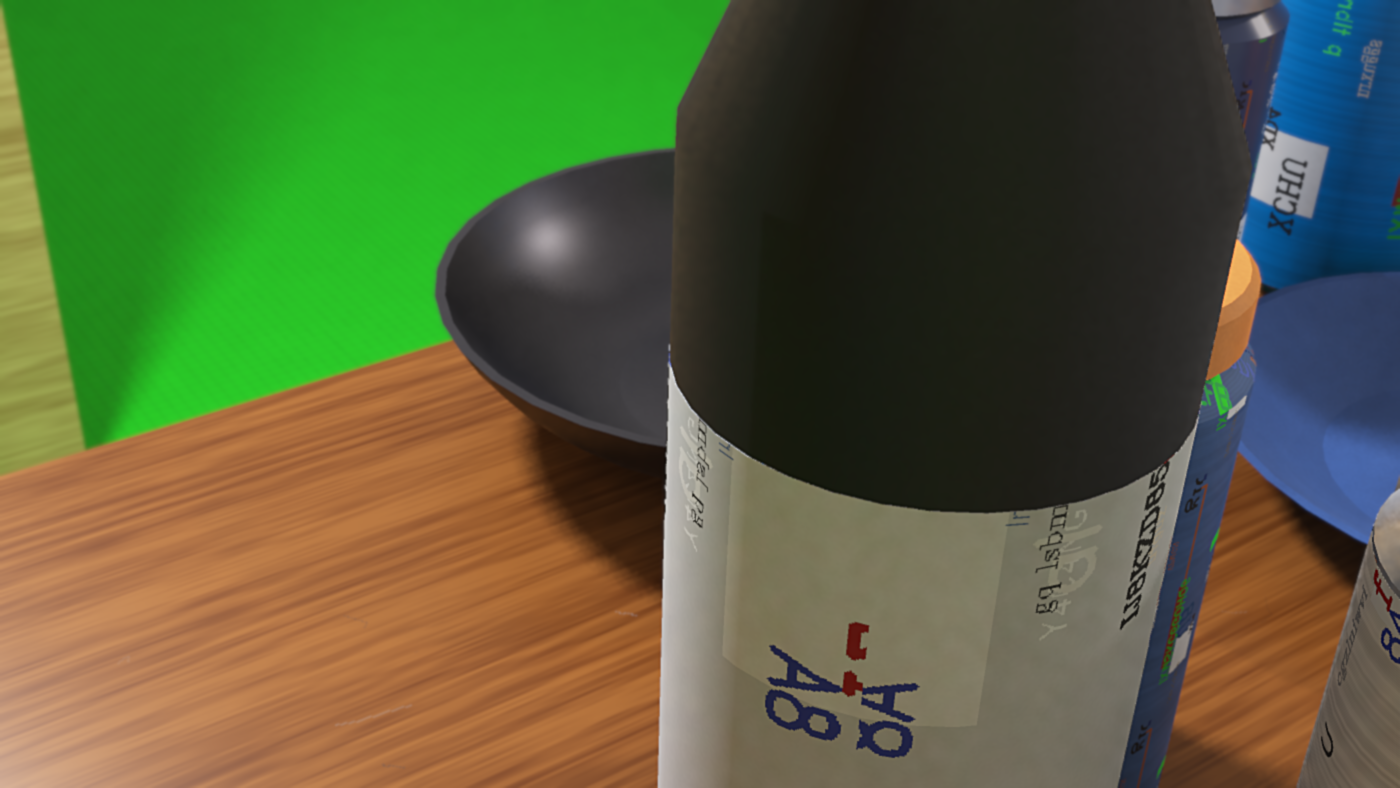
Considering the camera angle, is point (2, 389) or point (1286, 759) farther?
point (2, 389)

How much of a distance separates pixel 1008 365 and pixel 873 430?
0.062 feet

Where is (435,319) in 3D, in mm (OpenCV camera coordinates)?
(-328, -92, 2162)

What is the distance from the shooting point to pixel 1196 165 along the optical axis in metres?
0.208

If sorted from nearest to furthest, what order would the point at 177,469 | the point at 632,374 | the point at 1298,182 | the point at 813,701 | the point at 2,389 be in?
the point at 813,701 → the point at 177,469 → the point at 632,374 → the point at 1298,182 → the point at 2,389

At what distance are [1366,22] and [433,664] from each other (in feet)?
1.103

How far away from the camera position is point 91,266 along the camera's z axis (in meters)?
2.250

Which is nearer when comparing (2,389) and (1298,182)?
(1298,182)

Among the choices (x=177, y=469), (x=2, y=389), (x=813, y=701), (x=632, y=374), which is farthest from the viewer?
(x=2, y=389)

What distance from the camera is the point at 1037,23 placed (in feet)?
0.645

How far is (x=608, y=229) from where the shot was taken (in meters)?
0.562

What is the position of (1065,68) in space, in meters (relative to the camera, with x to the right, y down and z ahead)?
(0.042, -0.037, 0.198)

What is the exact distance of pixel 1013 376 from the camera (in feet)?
0.687

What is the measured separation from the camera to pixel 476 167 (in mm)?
2539

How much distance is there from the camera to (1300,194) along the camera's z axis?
560mm

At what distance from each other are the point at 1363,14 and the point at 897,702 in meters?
0.370

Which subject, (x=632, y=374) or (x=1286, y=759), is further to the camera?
(x=632, y=374)

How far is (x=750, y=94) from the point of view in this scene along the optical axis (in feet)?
0.697

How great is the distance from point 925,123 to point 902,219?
0.011 metres

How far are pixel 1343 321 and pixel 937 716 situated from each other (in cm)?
35.1

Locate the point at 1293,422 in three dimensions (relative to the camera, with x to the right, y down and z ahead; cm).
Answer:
(17.2, 0.8, 50.4)

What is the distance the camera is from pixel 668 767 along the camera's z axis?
280 mm

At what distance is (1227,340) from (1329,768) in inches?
3.19
